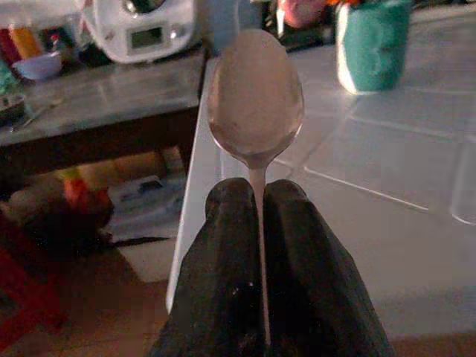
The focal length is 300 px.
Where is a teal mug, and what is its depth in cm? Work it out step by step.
Location: (370, 45)
Opposite edges: (337, 47), (405, 47)
Apparent size = 405 − 337 = 68 px
Real size ≈ 7.3 cm
Distance from the camera = focal length × real size ÷ apparent size = 300 × 7.3 ÷ 68 = 32.2 cm
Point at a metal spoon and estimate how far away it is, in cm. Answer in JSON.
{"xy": [256, 101], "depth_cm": 11.9}
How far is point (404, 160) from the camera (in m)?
0.227
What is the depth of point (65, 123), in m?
0.523
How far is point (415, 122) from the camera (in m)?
0.276
